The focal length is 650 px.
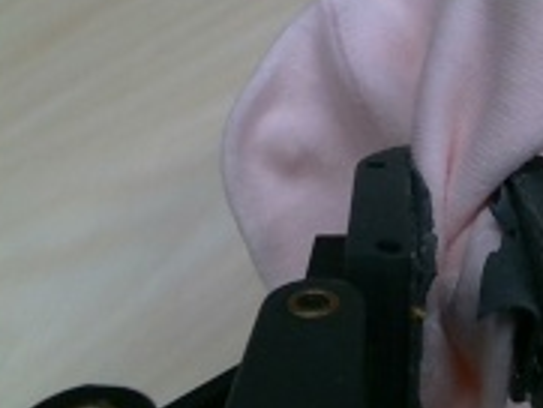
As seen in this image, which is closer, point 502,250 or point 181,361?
point 502,250

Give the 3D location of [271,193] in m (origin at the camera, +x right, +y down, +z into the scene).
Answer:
(0.001, -0.003, 0.159)

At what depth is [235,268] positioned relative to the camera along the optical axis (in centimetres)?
19.5

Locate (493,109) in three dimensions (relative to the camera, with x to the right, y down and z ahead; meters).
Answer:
(0.035, -0.015, 0.098)

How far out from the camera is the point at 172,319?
0.629 feet

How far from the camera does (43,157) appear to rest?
0.216m

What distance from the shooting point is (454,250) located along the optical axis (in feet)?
0.322

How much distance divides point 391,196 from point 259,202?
2.86 inches

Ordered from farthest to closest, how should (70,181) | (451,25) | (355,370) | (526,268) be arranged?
(70,181)
(451,25)
(526,268)
(355,370)

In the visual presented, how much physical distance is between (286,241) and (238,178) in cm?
2.0

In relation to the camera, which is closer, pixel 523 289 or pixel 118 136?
pixel 523 289

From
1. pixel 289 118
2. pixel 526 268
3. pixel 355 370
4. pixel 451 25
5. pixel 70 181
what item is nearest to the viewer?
pixel 355 370

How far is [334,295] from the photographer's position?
73mm

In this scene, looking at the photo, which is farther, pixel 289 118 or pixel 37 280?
pixel 37 280

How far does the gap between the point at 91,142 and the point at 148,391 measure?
79mm

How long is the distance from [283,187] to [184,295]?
0.174ft

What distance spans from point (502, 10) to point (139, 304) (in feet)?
0.431

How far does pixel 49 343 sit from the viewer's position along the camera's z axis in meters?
0.194

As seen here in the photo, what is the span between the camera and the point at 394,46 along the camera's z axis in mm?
140

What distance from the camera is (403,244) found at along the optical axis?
0.079 metres

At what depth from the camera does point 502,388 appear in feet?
0.289

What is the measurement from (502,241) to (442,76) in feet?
0.102

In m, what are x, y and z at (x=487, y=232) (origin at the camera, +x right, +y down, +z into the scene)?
(0.032, 0.004, 0.094)
